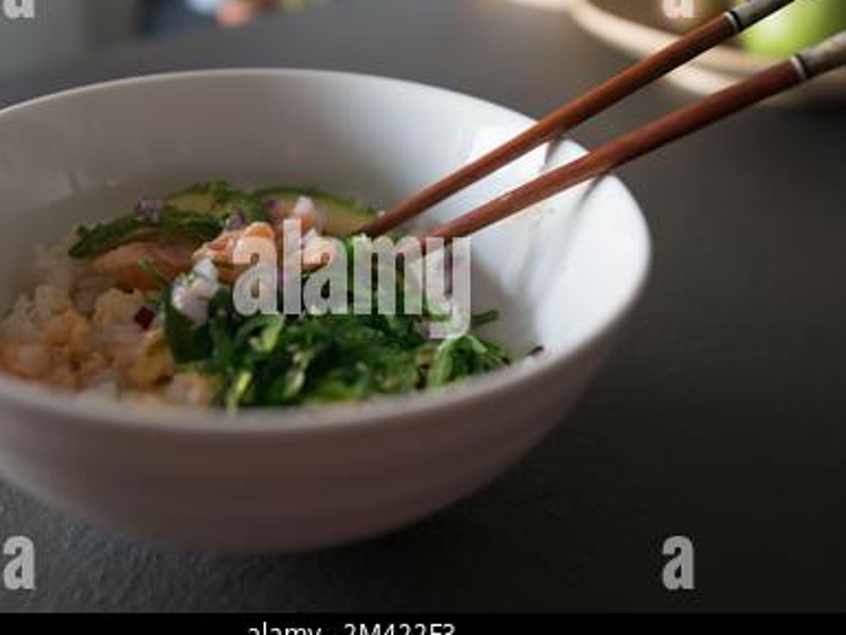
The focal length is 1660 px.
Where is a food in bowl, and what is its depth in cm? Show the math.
Position in the image: (201, 326)
Opposite edges: (20, 299), (504, 348)
Size in pixels = √((504 − 20)² + (348 − 299)²) = 486 px
Real size ≈ 12.5 cm
Distance from the camera = focal length × real size ÷ size in pixels = 1660 × 12.5 ÷ 486 = 42.7 cm
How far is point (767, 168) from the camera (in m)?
0.59
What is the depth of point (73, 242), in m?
0.47
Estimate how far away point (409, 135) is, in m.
0.48
